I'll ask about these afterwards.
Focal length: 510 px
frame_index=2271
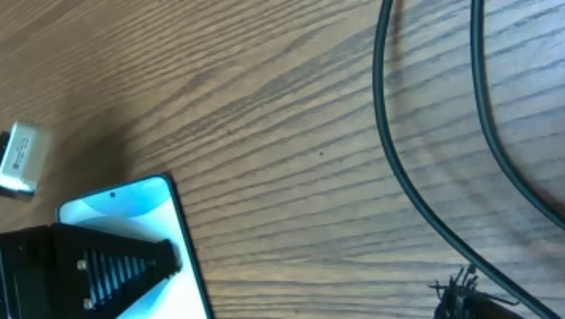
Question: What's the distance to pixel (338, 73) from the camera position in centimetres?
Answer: 27 cm

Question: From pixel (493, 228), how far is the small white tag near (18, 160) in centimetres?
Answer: 25 cm

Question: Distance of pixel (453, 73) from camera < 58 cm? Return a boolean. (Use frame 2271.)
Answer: true

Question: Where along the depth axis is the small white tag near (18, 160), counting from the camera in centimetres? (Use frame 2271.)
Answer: 28 cm

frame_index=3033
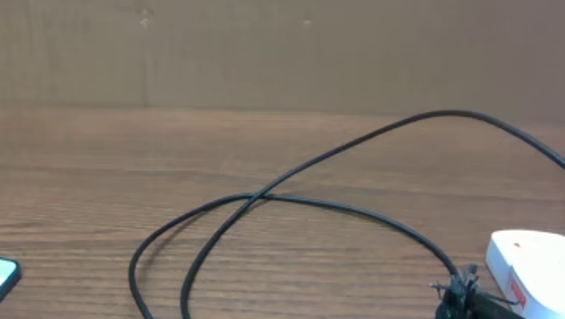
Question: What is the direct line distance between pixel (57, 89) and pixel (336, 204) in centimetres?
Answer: 40 cm

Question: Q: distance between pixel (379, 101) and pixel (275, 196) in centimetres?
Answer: 22 cm

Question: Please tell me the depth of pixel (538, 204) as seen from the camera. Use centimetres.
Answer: 48 cm

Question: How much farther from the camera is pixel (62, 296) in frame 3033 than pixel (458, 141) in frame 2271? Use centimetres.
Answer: 10 cm

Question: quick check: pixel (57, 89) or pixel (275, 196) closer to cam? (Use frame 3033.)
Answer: pixel (275, 196)

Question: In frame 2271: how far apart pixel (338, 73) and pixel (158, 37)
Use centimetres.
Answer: 13 cm

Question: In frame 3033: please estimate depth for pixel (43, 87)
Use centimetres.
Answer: 64 cm

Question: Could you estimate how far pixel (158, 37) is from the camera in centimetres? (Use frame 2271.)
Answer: 32 cm

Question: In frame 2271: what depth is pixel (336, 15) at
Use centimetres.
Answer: 27 cm

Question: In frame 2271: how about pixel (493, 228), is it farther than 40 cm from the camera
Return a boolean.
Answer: false

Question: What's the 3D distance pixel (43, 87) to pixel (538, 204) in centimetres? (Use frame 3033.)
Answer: 57 cm

